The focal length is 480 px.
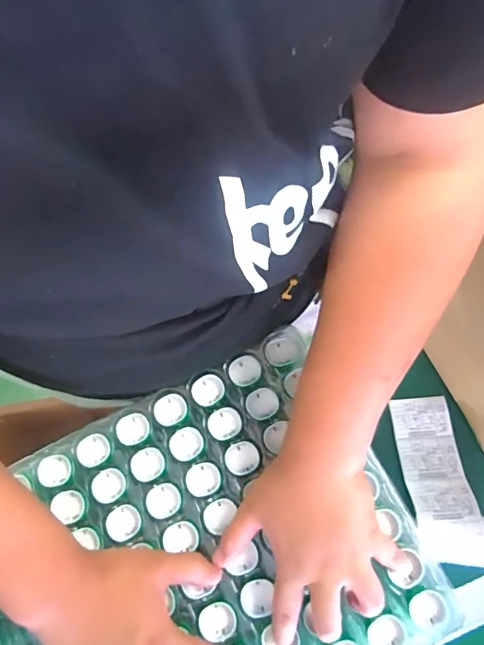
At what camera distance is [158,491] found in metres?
0.44

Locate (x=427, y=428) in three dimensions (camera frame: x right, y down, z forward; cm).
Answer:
(23.4, 13.4, 59.7)

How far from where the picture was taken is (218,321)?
1.157 ft

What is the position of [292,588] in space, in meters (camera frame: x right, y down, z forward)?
(0.039, 0.207, 0.363)

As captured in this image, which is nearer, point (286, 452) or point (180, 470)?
point (286, 452)

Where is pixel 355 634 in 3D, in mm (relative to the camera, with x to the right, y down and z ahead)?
(93, 257, 383)

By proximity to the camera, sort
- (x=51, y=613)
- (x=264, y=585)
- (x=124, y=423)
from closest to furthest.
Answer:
1. (x=51, y=613)
2. (x=264, y=585)
3. (x=124, y=423)

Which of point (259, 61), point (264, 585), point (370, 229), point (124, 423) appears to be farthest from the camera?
point (124, 423)

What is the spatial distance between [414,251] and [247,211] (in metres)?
0.11

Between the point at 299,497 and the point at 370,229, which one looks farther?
the point at 299,497

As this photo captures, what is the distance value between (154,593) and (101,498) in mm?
106

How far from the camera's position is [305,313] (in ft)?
1.65

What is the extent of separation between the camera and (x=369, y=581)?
0.36m

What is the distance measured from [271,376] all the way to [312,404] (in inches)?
4.22

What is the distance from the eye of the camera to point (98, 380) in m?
0.36

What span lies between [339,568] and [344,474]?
0.07 meters

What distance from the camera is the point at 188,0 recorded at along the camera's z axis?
0.482 ft

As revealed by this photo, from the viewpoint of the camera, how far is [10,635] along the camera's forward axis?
422 mm

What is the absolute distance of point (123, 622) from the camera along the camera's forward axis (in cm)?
34.6

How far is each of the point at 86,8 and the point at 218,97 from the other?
0.05 metres

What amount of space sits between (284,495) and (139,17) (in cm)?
31.4

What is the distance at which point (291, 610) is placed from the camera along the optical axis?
36.6 centimetres

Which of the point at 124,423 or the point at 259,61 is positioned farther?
the point at 124,423
